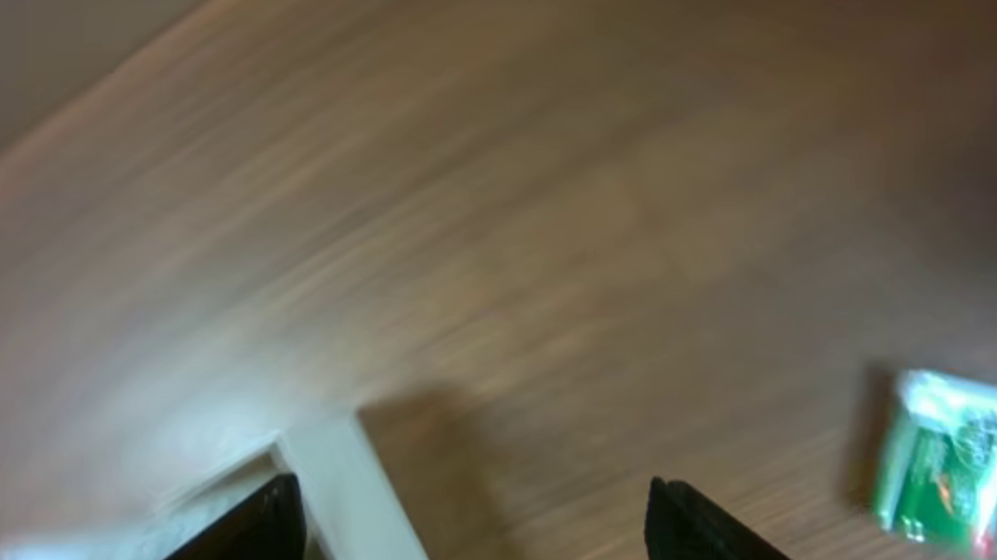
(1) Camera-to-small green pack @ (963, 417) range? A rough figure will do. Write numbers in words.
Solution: thirteen inches
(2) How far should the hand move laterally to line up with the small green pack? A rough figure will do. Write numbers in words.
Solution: right ten inches
